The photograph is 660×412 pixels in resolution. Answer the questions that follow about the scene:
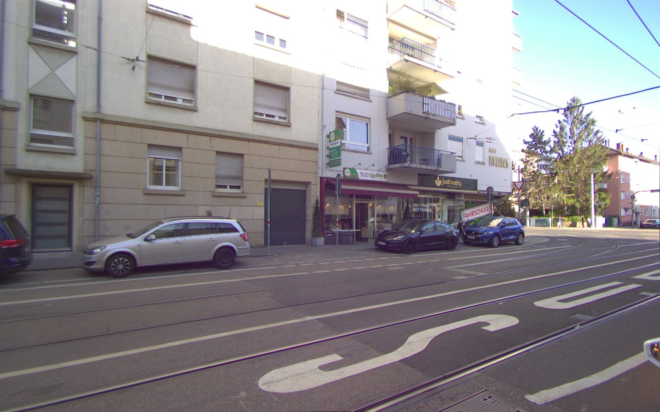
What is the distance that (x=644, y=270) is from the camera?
29.5 ft

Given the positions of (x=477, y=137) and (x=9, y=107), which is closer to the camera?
(x=9, y=107)

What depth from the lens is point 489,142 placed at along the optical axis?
979 inches

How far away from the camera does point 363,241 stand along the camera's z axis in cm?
1750

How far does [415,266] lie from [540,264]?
12.6 feet

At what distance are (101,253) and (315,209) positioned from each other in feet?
30.5

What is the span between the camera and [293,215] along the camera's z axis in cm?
1635

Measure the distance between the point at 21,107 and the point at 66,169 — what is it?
2.14 metres

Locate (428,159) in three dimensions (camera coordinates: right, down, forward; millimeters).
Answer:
(6165, -3034, 21731)

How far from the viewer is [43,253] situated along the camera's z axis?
10905 mm

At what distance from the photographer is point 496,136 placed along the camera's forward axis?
25.4 m

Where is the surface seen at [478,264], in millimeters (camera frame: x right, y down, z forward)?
(4244, 1574, 9847)

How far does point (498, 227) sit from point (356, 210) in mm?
7817

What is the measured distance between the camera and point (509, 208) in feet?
212

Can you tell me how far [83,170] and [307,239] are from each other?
9.16m

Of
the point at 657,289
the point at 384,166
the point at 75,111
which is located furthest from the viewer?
the point at 384,166

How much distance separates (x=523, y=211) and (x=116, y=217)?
61.3 m

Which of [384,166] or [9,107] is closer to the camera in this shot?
[9,107]

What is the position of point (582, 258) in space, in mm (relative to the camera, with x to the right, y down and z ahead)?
(8382, 1612, 11332)

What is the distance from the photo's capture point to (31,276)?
329 inches

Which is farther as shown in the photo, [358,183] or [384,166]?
[384,166]

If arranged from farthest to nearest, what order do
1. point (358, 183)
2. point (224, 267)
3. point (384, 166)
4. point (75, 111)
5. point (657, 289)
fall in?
point (384, 166) > point (358, 183) > point (75, 111) > point (224, 267) > point (657, 289)

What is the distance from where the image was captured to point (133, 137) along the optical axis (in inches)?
485
